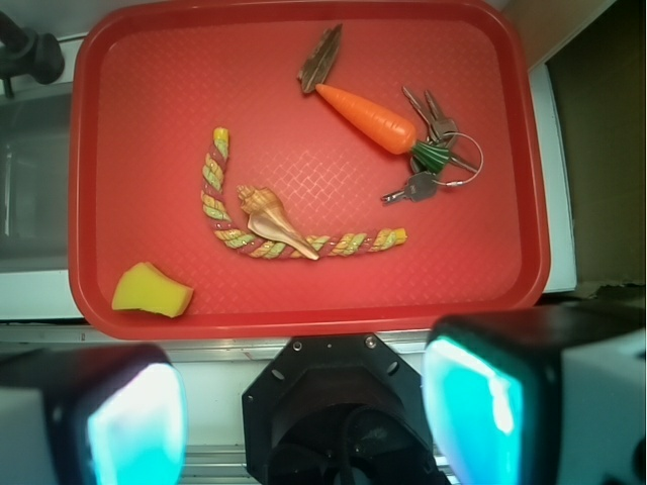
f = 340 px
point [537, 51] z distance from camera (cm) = 27
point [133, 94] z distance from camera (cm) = 29
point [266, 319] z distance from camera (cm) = 27
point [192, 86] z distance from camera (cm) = 30
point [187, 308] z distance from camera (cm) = 28
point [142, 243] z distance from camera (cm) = 28
